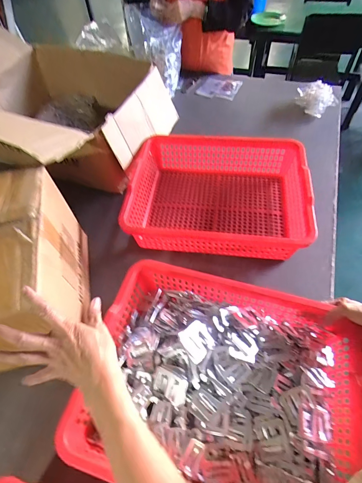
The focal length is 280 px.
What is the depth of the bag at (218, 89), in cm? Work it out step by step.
Endpoints: (197, 84), (239, 89)
Actual size ≈ 18.1 cm
Apparent size = √((239 − 197)² + (89 − 84)²) = 42 px
Depth = focal length × actual size / apparent size = 280 × 18.1 / 42 = 120.7 cm
